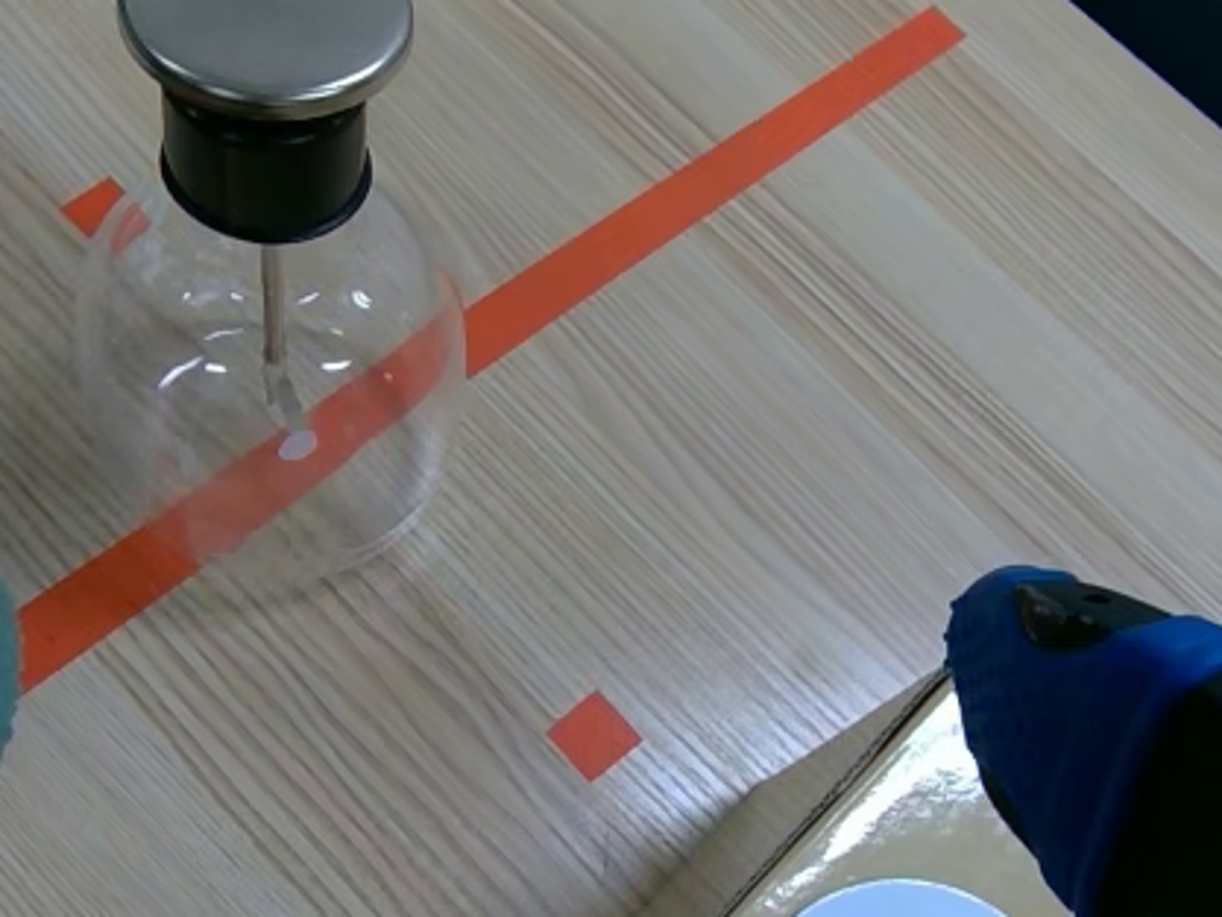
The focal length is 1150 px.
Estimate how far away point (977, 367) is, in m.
0.396
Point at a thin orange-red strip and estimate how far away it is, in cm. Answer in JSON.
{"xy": [150, 561], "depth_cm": 30.9}
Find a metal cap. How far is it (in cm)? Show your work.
Location: (262, 7)
Opposite edges: (118, 11), (411, 11)
Size in pixels = 411 - 118 = 293 px
Real size ≈ 4.8 cm
Distance from the camera = focal length * real size / size in pixels = 1150 * 4.8 / 293 = 18.8 cm
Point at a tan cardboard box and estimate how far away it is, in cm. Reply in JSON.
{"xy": [886, 804], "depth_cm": 21.3}
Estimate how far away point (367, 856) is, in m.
0.291
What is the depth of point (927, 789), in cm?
21.5
